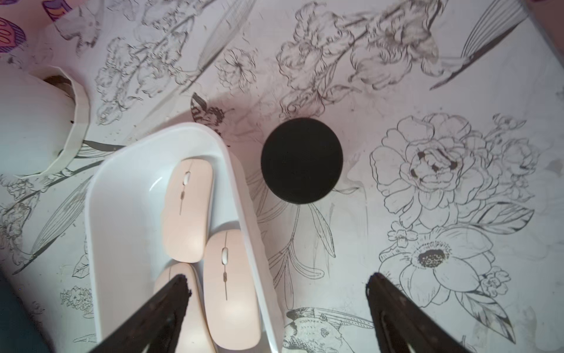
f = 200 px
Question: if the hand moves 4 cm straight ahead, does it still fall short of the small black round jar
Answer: Yes.

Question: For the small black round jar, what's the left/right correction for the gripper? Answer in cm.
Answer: Right 1.9 cm.

